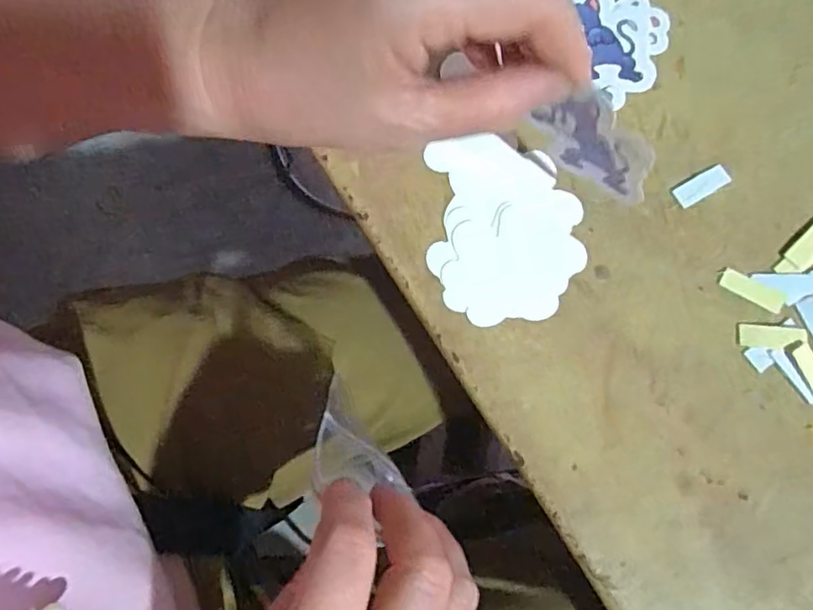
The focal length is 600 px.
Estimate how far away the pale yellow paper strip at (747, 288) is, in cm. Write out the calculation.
Opposite edges: (720, 274), (784, 306)
Real span ≈ 3.2 cm
Span in the image = √((784 − 720)² + (306 − 274)²) = 72 px
Depth = focal length × real span ÷ span in the image = 600 × 3.2 ÷ 72 = 26.7 cm
